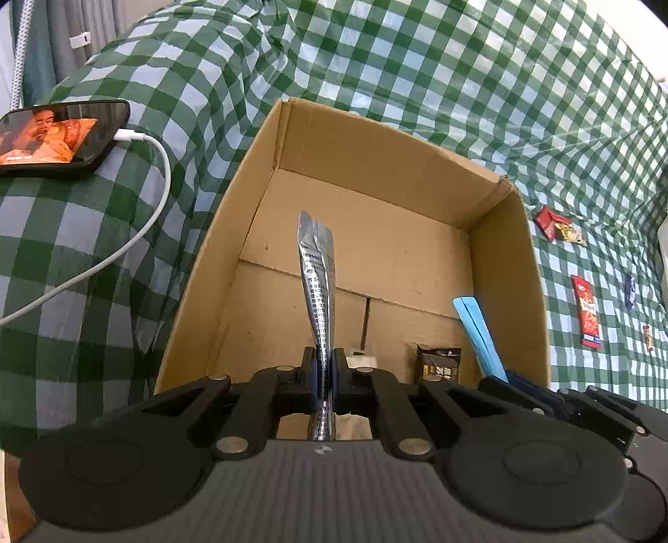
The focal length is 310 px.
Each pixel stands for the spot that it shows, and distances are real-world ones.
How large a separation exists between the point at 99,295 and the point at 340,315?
0.684 ft

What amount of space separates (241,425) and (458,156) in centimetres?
32.2

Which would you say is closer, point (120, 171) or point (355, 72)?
point (120, 171)

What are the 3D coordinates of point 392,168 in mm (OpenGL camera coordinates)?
(73, 120, -320)

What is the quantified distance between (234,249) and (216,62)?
236 millimetres

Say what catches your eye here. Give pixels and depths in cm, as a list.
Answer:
- open cardboard box (507,267): 28.8 cm
- dark brown bar (439,361): 27.3 cm
- silver stick packet (317,284): 14.2 cm

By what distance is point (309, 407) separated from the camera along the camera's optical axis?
0.095 meters

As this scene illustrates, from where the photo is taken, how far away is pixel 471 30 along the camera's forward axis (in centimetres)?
36.7

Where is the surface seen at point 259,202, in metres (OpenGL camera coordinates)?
(-0.069, 0.080, -0.312)

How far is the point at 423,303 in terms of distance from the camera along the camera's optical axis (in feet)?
1.039

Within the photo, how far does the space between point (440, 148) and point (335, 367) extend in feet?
0.873

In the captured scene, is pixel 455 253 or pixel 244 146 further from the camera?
pixel 244 146

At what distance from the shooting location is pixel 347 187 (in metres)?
0.357

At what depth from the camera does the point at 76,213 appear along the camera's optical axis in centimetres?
15.3

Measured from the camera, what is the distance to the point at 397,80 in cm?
46.2

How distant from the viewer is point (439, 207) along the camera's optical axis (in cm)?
35.3

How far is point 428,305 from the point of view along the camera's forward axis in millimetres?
317

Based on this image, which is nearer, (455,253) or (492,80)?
(455,253)
